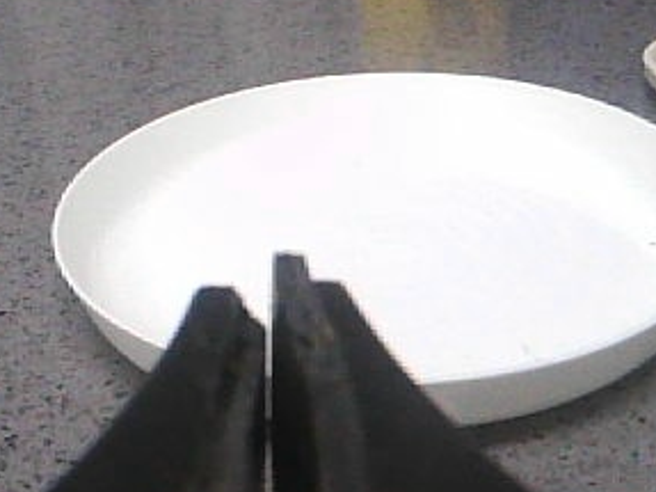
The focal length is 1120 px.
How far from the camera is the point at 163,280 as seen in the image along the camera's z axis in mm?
315

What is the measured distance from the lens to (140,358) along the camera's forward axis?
0.887 feet

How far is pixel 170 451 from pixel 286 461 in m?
0.027

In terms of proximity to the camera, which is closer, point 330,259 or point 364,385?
point 364,385

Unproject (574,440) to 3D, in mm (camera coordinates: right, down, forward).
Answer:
(53, 41, 254)

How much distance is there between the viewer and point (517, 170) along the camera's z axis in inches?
14.27

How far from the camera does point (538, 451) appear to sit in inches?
9.87

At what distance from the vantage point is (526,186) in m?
0.355

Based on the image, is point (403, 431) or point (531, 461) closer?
point (403, 431)

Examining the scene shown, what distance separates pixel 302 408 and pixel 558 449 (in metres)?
0.162

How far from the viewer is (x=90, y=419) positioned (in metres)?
0.267

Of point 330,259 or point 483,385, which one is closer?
point 483,385

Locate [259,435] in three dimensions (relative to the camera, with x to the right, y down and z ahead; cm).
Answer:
(-0.7, 1.8, 11.0)

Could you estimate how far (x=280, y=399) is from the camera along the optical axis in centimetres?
11.5

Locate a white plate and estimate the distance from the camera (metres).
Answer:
(396, 234), 0.334 metres

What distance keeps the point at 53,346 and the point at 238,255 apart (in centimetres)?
6.1

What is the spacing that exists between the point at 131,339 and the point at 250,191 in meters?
0.107

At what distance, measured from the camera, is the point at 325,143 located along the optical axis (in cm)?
38.7
